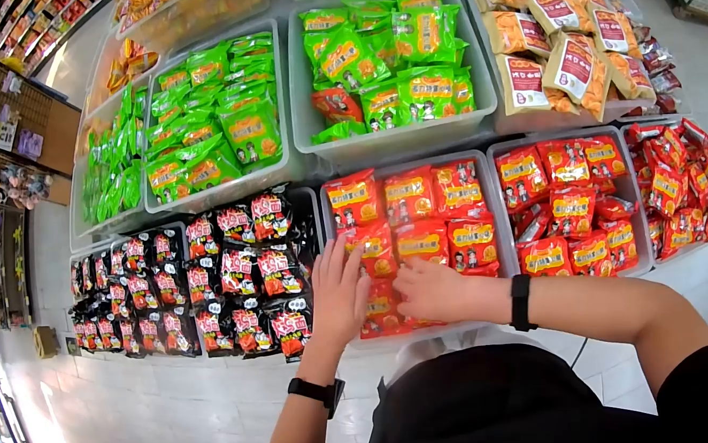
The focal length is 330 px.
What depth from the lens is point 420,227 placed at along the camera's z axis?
1.764ft

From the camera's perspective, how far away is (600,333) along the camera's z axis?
10.68 inches

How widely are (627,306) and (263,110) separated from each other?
1.757 feet

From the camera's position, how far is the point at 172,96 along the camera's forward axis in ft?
1.766

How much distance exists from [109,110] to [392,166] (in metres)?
0.726

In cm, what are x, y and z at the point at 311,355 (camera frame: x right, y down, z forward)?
(-6.6, 19.5, 45.1)

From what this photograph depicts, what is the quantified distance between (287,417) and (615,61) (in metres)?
0.723

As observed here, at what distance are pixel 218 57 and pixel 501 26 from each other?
1.578 feet

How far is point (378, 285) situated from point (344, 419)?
3.351 feet

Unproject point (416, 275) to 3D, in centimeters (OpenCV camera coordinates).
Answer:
(9.0, 8.0, 47.0)

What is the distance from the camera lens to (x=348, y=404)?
135.2cm

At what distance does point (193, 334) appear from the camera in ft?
2.039

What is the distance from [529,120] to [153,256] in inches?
33.03

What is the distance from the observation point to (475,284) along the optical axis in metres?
0.380

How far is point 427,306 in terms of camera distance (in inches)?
16.68

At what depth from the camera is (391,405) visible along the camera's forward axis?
0.454m

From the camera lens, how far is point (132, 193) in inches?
20.12

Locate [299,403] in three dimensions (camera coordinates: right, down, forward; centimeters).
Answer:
(-8.1, 24.7, 39.7)
